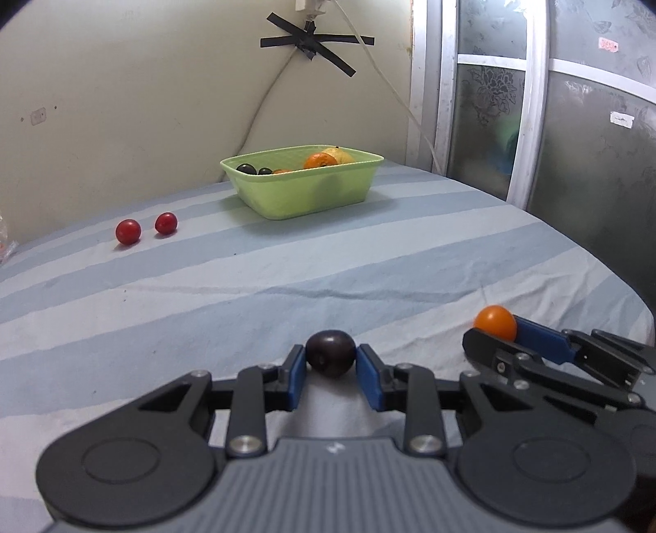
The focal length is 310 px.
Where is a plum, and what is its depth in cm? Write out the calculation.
Position in the image: (330, 359)
Edge pixels: (331, 329), (331, 378)
Apparent size = 378 - 329 = 49 px
Actual size ≈ 2.4 cm
Distance from the camera = focal length · actual size / apparent size = 310 · 2.4 / 49 = 15.2 cm
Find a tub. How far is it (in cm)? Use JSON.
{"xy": [304, 195], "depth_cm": 30.2}
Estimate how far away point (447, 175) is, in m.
0.64
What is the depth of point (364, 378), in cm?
12.8
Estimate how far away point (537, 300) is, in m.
0.21
